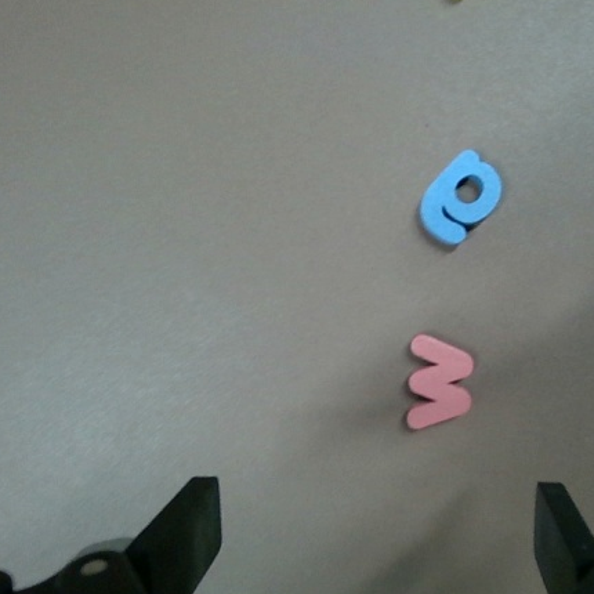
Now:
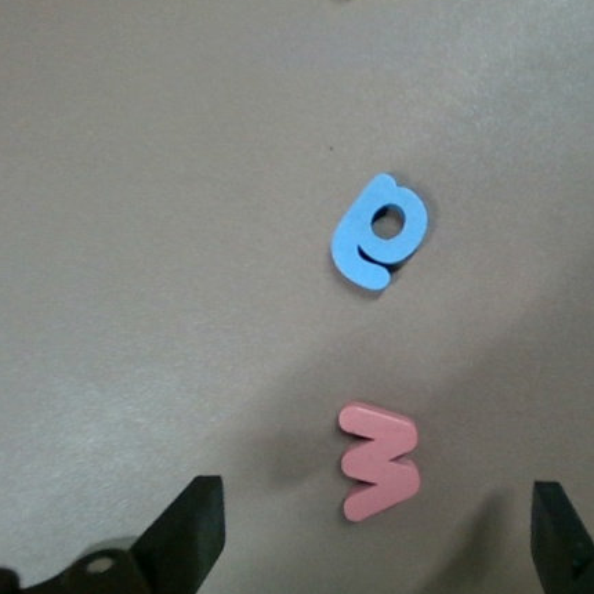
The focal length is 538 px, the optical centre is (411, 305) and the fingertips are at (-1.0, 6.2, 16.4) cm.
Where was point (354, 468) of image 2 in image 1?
[419, 386]
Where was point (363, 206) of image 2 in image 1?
[450, 174]
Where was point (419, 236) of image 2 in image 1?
[492, 204]
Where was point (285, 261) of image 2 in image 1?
[380, 213]
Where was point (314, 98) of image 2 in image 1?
[417, 83]
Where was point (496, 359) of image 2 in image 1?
[543, 313]
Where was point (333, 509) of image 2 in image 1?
[397, 418]
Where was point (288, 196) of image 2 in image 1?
[387, 160]
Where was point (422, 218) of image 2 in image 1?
[496, 190]
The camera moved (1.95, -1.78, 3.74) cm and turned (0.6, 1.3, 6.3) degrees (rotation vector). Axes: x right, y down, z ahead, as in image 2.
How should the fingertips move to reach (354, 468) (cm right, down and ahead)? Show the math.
Same point in image 1: (419, 386)
Lens distortion: small
With the camera's turn undone = (419, 386) rotated by (-0.6, -1.3, -6.3) degrees = (416, 391)
Disparity in y = 391 - 468 = -77 px
Pixels from centre = 391 - 305 = 86 px
Depth = (focal length * move down - pixels from centre * move ahead) / disparity = (538 * (-1.78) - 86 * 3.74) / (-77) = (-957.64 - 321.64) / (-77) = -1279.28 / (-77) = 16.6 cm
Right of the camera = (x - centre x) * depth / focal length = (354 - 411) * 16.6 / 538 = -1.8 cm
Down from the camera = (y - centre y) * depth / focal length = (468 - 305) * 16.6 / 538 = 5.0 cm
Offset = (right, down, depth) - fingertips = (-1.8, 5.0, 16.6) - (-1.0, 6.2, 16.4) = (-0.8, -1.2, 0.2) cm
Would the fingertips close on that exact spot? maybe
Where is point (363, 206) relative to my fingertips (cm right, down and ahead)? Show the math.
Same point in image 1: (450, 174)
Lens distortion: small
With the camera's turn undone = (450, 174) rotated by (-0.6, -1.3, -6.3) degrees = (423, 177)
Disparity in x = 423 - 363 = 60 px
Pixels from centre = 423 - 411 = 12 px
Depth = (focal length * move right - pixels from centre * move ahead) / disparity = (538 * 1.95 - 12 * 3.74) / 60 = (1049.1 - 44.88) / 60 = 1004.22 / 60 = 16.7 cm
Right of the camera = (x - centre x) * depth / focal length = (363 - 411) * 16.7 / 538 = -1.5 cm
Down from the camera = (y - centre y) * depth / focal length = (206 - 305) * 16.7 / 538 = -3.1 cm
Offset = (right, down, depth) - fingertips = (-1.5, -3.1, 16.7) - (-1.0, 6.2, 16.4) = (-0.5, -9.3, 0.3) cm
Would the fingertips close on that exact spot? no
